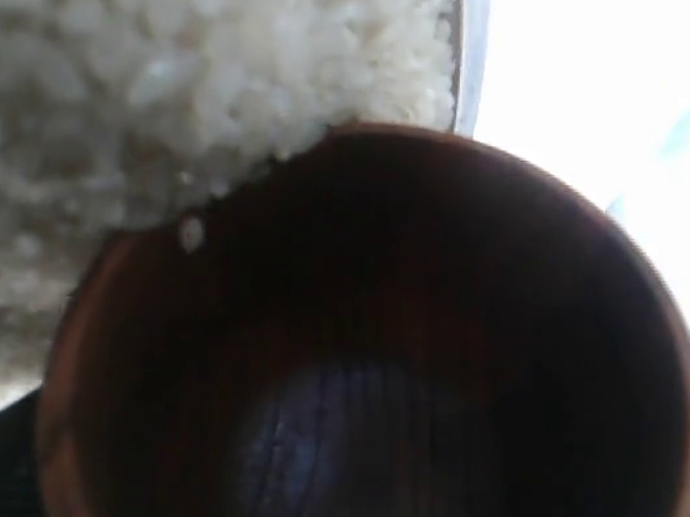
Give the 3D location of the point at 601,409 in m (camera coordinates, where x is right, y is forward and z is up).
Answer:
(0.036, 0.091, -0.021)

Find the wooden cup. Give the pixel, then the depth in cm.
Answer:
[367,374], 12.4 cm

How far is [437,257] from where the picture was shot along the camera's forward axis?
11.2 centimetres

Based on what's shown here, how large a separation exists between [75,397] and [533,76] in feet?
0.52

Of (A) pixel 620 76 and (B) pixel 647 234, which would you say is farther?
(B) pixel 647 234

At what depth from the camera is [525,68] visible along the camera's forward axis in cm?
18.0

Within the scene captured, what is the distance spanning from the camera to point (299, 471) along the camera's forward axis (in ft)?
0.38

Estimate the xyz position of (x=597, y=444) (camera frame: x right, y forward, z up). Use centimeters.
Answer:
(3.5, 9.1, -2.6)

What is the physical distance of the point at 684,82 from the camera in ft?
1.09

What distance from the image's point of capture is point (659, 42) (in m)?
0.26

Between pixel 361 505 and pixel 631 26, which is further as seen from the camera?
pixel 631 26

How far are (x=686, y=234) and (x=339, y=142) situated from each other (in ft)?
1.87

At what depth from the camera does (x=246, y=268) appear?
10.5 cm

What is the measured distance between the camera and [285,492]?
0.11 m

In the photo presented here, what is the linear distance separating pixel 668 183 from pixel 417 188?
56.7 cm

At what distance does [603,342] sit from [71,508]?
0.229ft

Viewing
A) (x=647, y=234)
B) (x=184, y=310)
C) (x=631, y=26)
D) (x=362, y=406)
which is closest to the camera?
(x=184, y=310)

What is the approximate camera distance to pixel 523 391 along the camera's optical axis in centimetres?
11.1
